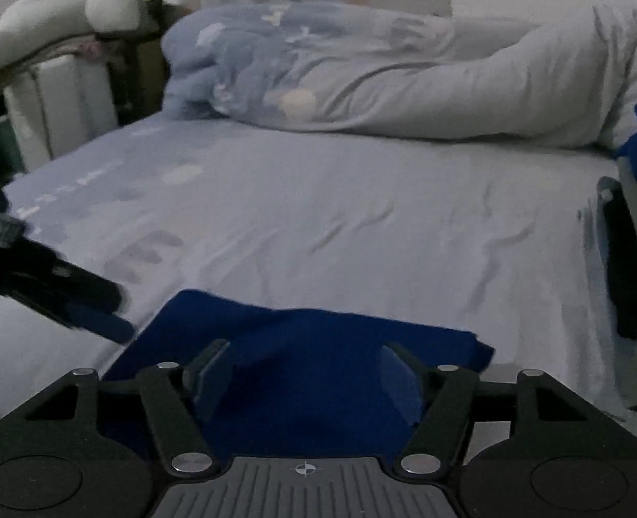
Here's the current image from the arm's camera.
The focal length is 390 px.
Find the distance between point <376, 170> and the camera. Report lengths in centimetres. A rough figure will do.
Roughly 63 centimetres.
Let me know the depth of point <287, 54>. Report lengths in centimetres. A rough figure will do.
Roughly 80 centimetres.
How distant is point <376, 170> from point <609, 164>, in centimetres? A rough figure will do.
Roughly 55 centimetres.
